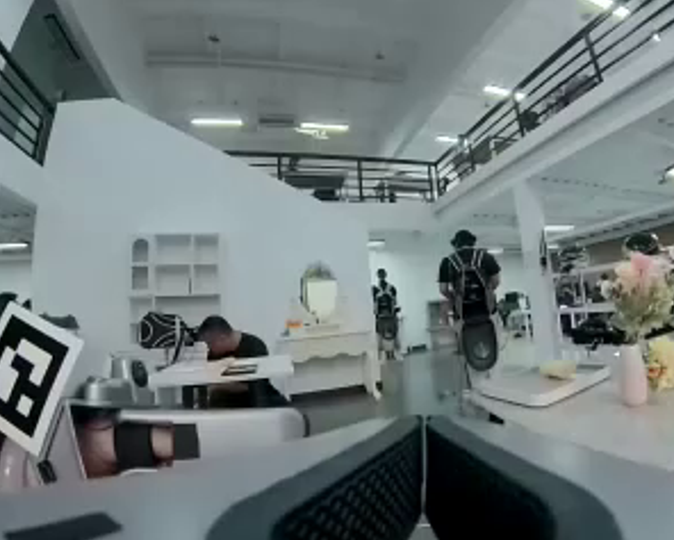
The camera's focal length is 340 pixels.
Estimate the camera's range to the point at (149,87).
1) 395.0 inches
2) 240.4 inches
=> 2
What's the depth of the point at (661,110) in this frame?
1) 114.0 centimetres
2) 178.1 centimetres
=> 2
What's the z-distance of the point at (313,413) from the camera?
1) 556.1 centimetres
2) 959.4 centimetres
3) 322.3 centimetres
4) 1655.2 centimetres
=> 3
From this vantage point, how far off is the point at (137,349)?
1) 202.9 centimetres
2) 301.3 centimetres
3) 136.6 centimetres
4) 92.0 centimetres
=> 2
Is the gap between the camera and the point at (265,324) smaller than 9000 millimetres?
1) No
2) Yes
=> 2
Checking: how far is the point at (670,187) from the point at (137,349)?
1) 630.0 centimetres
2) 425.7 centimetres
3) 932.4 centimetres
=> 1
